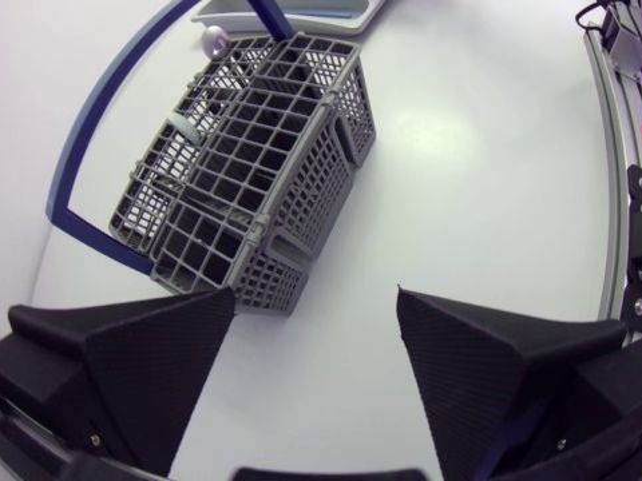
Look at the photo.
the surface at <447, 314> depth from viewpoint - 7 cm
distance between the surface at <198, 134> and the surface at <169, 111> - 31 cm
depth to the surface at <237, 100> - 21 cm
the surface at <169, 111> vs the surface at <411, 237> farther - the surface at <169, 111>
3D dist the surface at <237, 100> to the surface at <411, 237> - 19 cm
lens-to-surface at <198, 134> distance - 20 cm
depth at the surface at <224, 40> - 23 cm
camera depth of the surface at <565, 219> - 22 cm
